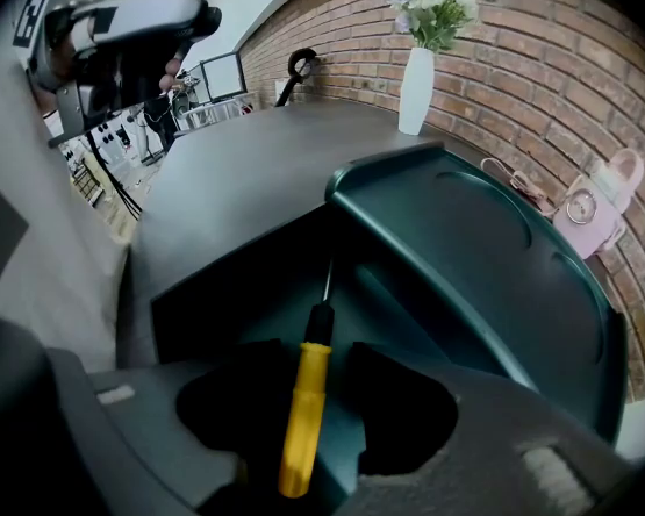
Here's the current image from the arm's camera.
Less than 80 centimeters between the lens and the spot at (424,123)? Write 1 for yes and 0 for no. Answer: 1
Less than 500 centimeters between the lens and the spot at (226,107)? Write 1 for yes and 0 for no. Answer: 1
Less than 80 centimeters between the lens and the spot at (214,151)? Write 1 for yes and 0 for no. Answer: 1
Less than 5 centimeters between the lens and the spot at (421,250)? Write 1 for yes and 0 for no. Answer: 0
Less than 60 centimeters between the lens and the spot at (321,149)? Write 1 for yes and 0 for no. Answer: 1
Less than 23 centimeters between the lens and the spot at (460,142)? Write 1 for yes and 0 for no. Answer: 0
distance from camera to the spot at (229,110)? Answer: Estimated at 227.5 centimeters.
